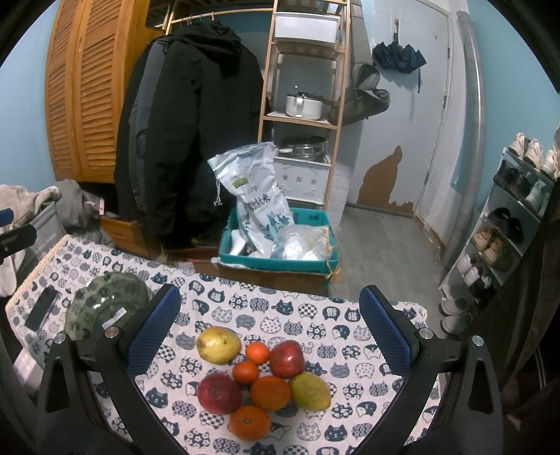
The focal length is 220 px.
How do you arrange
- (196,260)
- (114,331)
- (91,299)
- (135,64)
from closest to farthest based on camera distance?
(114,331), (91,299), (135,64), (196,260)

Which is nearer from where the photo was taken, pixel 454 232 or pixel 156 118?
pixel 156 118

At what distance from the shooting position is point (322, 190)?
798 mm

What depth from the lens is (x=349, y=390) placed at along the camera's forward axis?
0.296 metres

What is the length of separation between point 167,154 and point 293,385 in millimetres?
647

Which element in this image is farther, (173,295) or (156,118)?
(156,118)

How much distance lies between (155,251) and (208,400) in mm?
918

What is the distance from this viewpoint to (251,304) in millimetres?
438

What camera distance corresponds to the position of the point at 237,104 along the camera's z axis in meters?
0.694

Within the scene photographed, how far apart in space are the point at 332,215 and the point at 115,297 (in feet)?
3.727

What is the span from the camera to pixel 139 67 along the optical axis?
50.2 centimetres

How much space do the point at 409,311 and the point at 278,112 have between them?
0.852 meters

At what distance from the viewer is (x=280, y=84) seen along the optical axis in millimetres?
882

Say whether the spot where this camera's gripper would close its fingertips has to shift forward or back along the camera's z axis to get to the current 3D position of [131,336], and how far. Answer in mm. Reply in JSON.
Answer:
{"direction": "back", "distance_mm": 67}

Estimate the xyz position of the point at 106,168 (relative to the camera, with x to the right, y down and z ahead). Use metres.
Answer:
(-0.714, -0.253, 0.721)

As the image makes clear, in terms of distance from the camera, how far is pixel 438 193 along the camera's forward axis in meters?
1.322

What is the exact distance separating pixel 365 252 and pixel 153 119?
1260mm

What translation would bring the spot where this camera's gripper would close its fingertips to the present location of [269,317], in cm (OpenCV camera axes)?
(-0.3, 15.1, 28.9)

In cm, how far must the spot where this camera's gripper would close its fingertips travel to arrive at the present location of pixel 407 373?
9.2

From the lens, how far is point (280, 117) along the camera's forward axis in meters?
0.716

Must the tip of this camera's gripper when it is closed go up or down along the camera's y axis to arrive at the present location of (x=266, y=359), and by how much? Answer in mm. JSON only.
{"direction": "down", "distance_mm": 197}

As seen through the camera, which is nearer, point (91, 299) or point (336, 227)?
point (91, 299)

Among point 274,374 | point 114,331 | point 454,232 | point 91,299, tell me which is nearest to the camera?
point 114,331

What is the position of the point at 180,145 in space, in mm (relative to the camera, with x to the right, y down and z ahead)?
(-270, -243, 576)

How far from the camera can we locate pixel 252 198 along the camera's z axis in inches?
25.36

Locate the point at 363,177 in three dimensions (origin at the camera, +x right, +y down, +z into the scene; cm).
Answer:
(72.4, -38.2, 154.0)

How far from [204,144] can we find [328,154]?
1.671 feet
